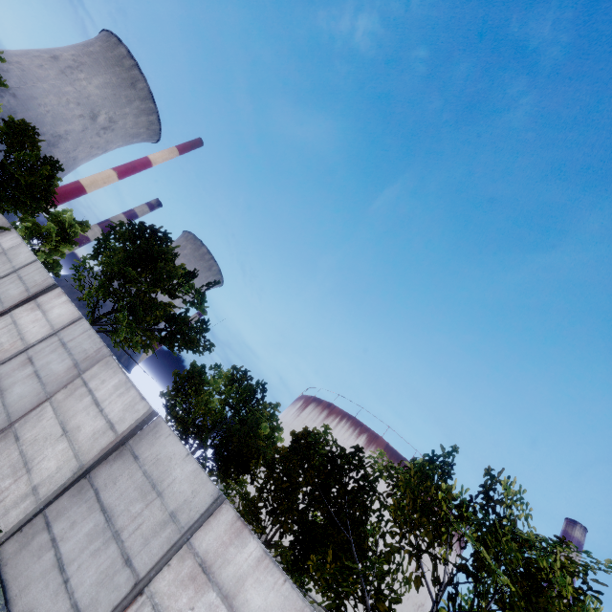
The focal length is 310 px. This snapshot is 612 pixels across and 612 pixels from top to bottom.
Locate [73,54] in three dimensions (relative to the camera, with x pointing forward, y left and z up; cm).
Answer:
(6719, 5113, 5532)

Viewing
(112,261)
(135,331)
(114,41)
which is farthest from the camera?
(114,41)

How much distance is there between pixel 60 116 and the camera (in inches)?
2569

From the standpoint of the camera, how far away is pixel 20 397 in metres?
8.84

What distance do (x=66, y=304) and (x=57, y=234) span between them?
1126 cm

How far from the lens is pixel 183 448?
7254 millimetres

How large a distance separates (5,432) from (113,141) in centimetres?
9158

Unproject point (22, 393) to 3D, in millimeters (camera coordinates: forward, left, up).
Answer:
(8938, 8281, -2556)

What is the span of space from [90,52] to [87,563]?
98.6 meters

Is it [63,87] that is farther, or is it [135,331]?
[63,87]

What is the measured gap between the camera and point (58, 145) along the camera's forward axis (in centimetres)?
6706

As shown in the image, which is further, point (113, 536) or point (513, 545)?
point (113, 536)

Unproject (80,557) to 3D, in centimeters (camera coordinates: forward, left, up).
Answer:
(595, 438, -488)

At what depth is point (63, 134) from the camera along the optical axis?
219ft

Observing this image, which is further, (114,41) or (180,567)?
(114,41)

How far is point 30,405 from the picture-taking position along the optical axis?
8594 mm

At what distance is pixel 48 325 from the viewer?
36.0 feet

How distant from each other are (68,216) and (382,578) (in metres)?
23.6

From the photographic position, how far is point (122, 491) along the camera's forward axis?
22.1 feet

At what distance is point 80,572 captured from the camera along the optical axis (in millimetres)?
5781

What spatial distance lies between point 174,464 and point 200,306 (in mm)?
10874

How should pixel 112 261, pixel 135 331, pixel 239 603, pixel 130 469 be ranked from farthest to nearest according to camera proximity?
pixel 135 331
pixel 112 261
pixel 130 469
pixel 239 603

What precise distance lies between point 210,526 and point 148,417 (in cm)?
307
